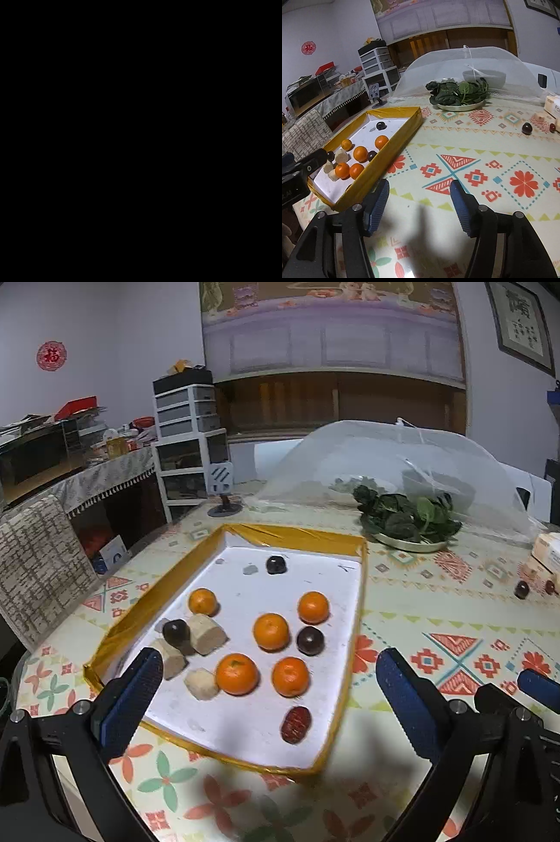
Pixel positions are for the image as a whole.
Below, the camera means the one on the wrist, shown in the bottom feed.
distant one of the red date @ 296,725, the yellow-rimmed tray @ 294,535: the yellow-rimmed tray
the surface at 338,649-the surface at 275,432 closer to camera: the surface at 338,649
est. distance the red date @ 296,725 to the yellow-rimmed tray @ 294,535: 0.281 metres
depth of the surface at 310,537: 0.392 metres
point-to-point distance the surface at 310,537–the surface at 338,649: 0.188 metres
